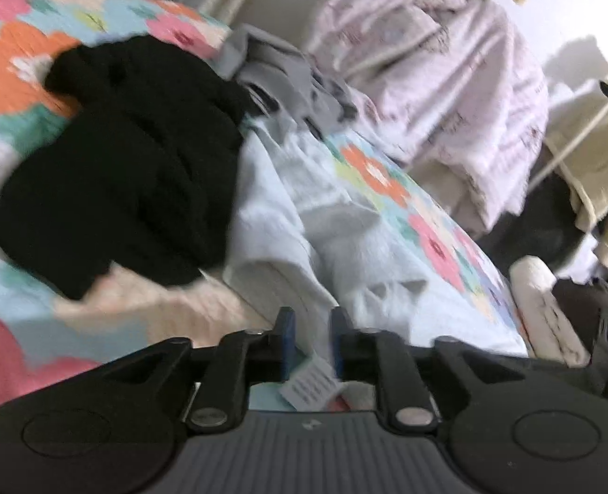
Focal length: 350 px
[request] Find the depth of the spot at pixel (257, 204). [cm] Format: JSON
[reply] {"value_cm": 23}
[request] From where this photo was taken, how far away is the spot at pixel (229, 235)? [cm] Format: JSON
[reply] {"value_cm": 22}
[request] What distance is the spot at pixel (252, 254) from the camera at? [cm] Format: JSON
[reply] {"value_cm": 20}
[request] In this image, is the spot at pixel (249, 167) over 50 cm away from the camera? Format: JSON
[reply] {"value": false}
